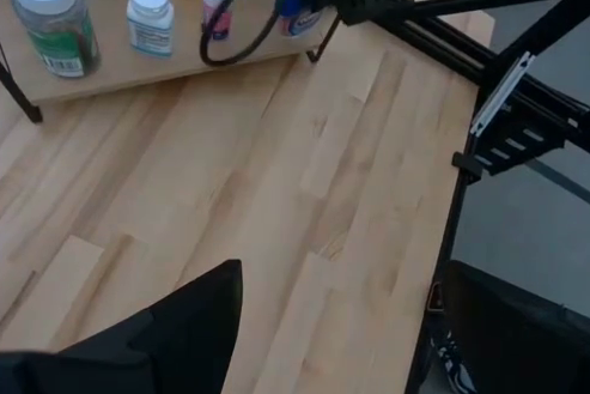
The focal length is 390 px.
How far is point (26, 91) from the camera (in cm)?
43.5
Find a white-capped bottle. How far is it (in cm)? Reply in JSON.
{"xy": [147, 37], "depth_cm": 46.1}
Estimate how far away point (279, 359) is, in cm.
48.9
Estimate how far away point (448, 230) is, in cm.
62.6
